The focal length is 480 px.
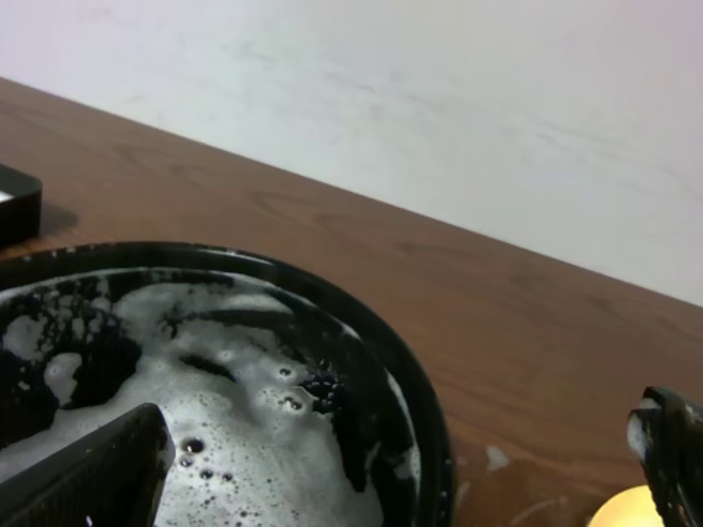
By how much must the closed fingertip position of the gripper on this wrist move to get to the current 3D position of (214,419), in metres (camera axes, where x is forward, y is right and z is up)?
(0.205, -0.091, -0.062)

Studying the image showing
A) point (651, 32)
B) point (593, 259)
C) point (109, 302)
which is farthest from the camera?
point (593, 259)

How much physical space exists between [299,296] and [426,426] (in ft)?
0.527

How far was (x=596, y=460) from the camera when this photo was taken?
1.061 feet

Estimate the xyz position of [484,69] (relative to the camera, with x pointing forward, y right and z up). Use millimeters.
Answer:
(535, 153, 224)

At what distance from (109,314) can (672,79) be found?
58.0cm

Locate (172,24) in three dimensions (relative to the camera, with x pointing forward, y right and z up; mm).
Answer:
(643, -236, 317)

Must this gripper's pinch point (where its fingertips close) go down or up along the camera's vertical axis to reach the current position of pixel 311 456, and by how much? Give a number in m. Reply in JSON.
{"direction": "down", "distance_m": 0.081}

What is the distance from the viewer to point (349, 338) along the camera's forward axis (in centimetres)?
38.1

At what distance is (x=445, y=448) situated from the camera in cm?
28.9

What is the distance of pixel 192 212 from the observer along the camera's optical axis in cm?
52.2

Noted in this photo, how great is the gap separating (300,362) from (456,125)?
36.7 cm

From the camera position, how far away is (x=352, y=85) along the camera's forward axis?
1.948ft

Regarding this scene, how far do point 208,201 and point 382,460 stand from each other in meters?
0.372

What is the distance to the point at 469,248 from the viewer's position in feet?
1.897

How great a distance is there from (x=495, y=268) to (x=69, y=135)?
56.4 centimetres

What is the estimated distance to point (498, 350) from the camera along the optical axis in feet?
1.356

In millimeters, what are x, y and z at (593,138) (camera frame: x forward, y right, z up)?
(527, 281, 145)

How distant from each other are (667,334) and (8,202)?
639 mm

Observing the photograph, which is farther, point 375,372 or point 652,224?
point 652,224

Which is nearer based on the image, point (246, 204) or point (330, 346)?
point (330, 346)

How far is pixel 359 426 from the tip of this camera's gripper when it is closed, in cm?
22.6

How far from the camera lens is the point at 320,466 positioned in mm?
281

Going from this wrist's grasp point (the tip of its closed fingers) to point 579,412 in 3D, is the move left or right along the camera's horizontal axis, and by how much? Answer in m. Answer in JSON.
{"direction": "right", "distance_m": 0.174}

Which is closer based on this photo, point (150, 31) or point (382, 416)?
point (382, 416)

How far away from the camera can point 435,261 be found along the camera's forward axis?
1.754 ft

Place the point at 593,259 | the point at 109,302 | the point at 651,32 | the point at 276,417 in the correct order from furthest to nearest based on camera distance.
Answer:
the point at 593,259 > the point at 651,32 > the point at 109,302 > the point at 276,417
